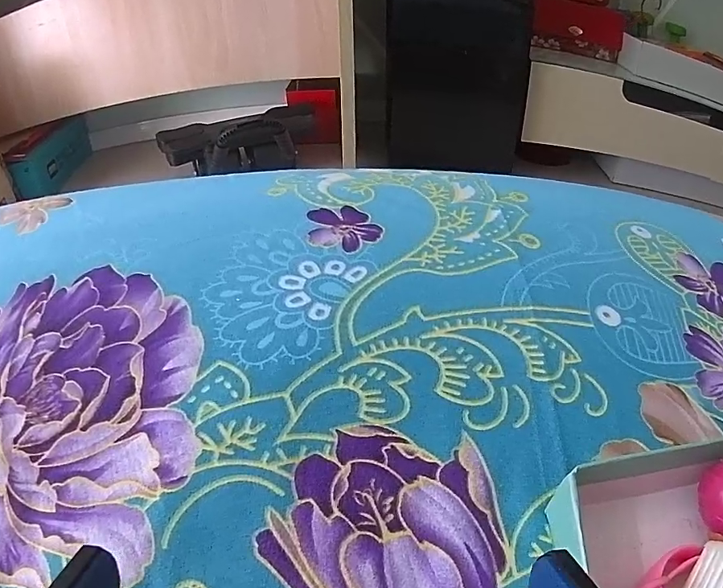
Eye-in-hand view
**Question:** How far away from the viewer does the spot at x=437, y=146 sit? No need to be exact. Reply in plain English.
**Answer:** From the viewpoint of this photo, the spot at x=437, y=146 is 120 cm away.

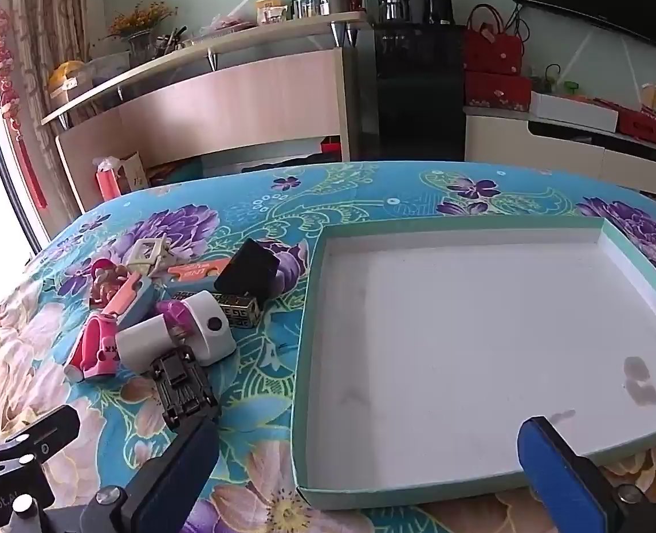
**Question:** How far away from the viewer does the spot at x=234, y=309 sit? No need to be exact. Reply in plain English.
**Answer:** From the viewpoint of this photo, the spot at x=234, y=309 is 26 cm away.

